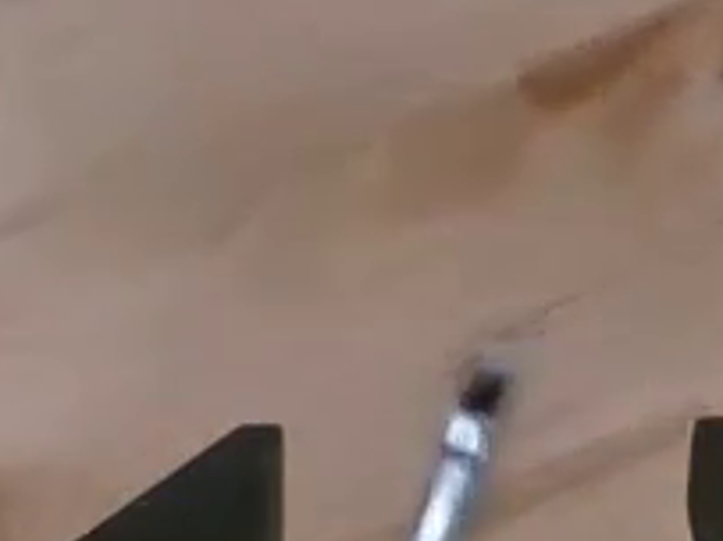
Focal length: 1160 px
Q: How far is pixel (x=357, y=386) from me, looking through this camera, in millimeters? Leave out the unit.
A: 139
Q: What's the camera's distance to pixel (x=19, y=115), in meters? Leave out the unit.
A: 0.128
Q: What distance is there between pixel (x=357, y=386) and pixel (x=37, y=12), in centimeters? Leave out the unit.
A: 5.5
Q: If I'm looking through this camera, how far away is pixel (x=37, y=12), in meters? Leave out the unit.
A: 0.123
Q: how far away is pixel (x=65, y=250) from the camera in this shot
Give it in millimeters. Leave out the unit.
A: 134
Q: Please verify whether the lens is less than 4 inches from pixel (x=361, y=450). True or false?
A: false
